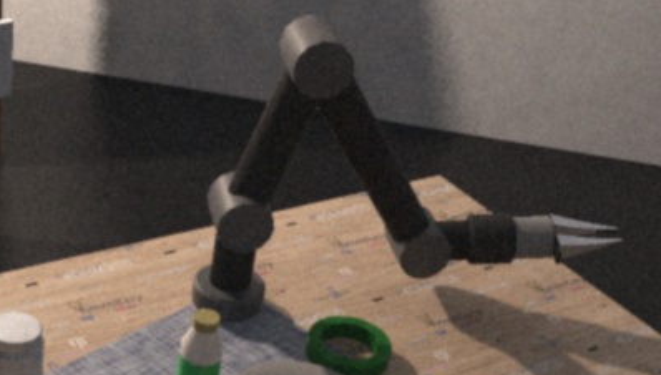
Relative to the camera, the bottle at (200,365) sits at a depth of 1.3 m.
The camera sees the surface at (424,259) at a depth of 1.6 m.
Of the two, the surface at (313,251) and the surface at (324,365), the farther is the surface at (313,251).
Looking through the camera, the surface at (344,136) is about 1.5 m away.
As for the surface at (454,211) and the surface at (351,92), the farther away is the surface at (454,211).
